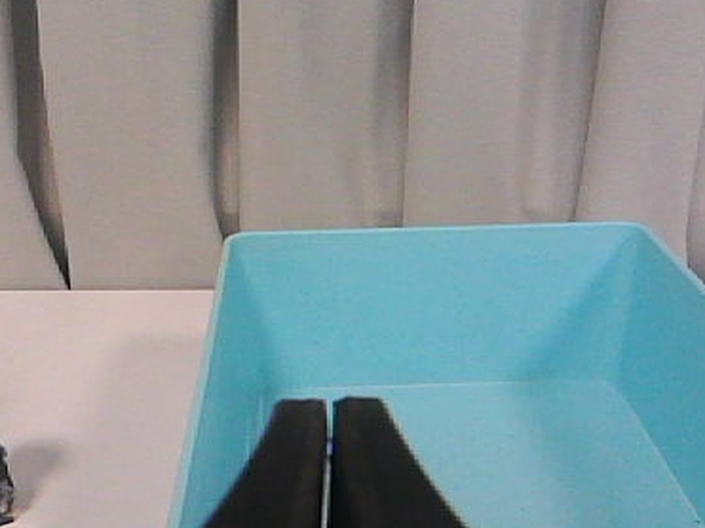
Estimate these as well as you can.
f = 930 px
Tell me the distance from the viewpoint to the spot at (x=523, y=473). Roughly is fine.
Answer: 0.49 metres
camera to the spot at (x=310, y=295) distance pls
Roughly is fine.
Answer: 0.54 metres
What's the camera's distance to the spot at (x=354, y=46)? Roughly is fine.
Answer: 0.61 metres
